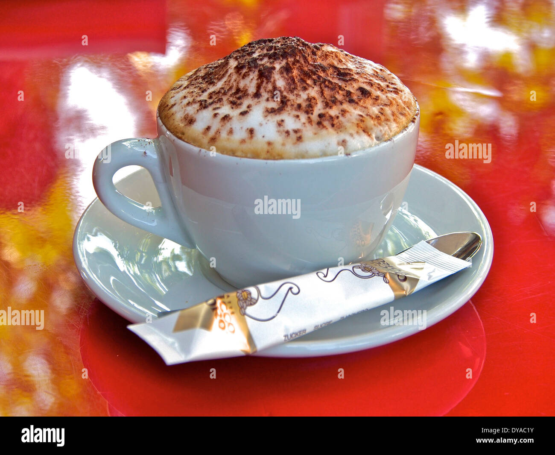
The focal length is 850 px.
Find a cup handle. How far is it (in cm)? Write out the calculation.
Location: (131, 207)
Edges: (109, 145), (188, 247)
Span in the image = √((188 - 109)² + (247 - 145)²) = 129 px
True span ≈ 4.7 cm
Depth = focal length × true span / span in the image = 850 × 4.7 / 129 = 31.0 cm
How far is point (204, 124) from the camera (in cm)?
27.9
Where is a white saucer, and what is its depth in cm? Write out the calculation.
Location: (193, 281)
Edges: (77, 265), (489, 265)
Span in the image = 489 - 77 = 412 px
True span ≈ 15.2 cm
Depth = focal length × true span / span in the image = 850 × 15.2 / 412 = 31.4 cm
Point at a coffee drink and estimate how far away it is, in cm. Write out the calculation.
Location: (287, 103)
Edges: (158, 107), (416, 101)
Span in the image = √((416 - 158)² + (107 - 101)²) = 258 px
True span ≈ 8.6 cm
Depth = focal length × true span / span in the image = 850 × 8.6 / 258 = 28.3 cm
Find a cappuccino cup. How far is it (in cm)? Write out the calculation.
Location: (275, 184)
Edges: (94, 189), (412, 160)
Span in the image = √((412 - 94)² + (189 - 160)²) = 319 px
True span ≈ 10.7 cm
Depth = focal length × true span / span in the image = 850 × 10.7 / 319 = 28.5 cm
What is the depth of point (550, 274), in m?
0.326
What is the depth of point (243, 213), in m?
0.281
